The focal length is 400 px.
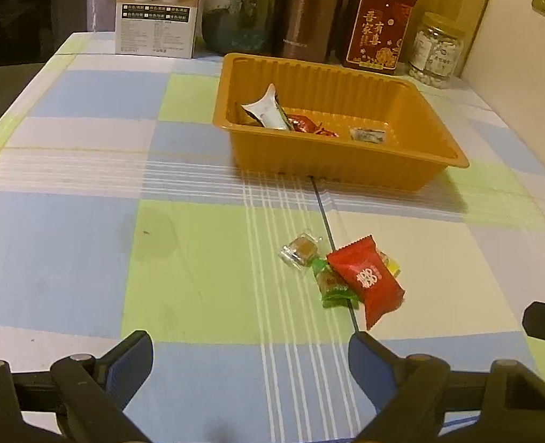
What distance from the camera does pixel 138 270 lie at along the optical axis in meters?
0.299

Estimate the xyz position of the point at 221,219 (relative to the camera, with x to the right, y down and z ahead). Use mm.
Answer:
(-46, -2, 358)

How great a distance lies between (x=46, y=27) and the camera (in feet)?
2.272

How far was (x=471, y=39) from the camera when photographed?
77.3 cm

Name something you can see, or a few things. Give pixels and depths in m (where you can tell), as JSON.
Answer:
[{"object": "glass jar", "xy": [243, 7]}, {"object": "brown canister", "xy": [309, 9], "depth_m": 0.616}, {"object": "clear-wrapped candy", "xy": [301, 250]}, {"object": "white box", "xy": [158, 4], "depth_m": 0.546}, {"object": "orange plastic tray", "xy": [432, 115], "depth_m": 0.469}, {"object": "green-wrapped candy", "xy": [334, 289], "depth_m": 0.309}]

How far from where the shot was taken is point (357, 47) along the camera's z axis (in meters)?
0.678

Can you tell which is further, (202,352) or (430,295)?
(430,295)

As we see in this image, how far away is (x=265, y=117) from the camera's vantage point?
17.37 inches

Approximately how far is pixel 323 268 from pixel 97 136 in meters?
0.291

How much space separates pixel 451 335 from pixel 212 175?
0.274m

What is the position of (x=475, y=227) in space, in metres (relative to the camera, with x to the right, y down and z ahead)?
(0.236, 0.004, 0.424)

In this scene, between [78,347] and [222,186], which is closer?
[78,347]

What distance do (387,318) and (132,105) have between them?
0.392 meters

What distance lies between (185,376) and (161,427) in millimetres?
39

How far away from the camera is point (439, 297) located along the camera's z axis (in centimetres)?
33.6

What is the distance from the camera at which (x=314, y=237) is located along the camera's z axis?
36.6cm

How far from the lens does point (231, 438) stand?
21.9cm
